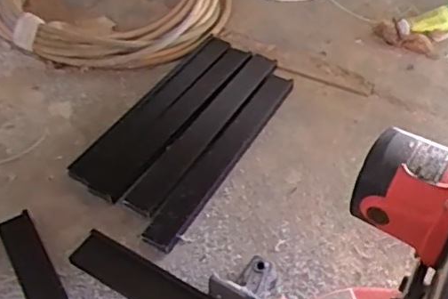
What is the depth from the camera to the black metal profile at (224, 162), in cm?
91.8
